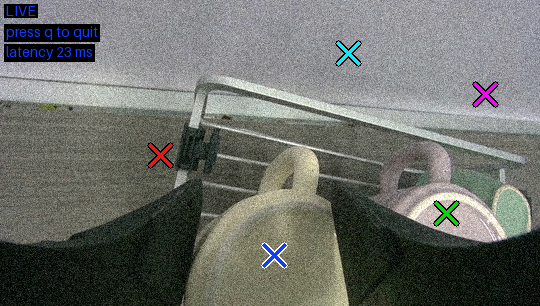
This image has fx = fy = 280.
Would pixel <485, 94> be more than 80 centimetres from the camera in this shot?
No

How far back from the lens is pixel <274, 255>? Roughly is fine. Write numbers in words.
Thirteen centimetres

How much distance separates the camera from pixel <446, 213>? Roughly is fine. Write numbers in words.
Seventeen centimetres

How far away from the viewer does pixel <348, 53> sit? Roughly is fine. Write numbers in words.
Twenty-three centimetres

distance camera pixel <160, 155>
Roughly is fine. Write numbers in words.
Twenty-five centimetres

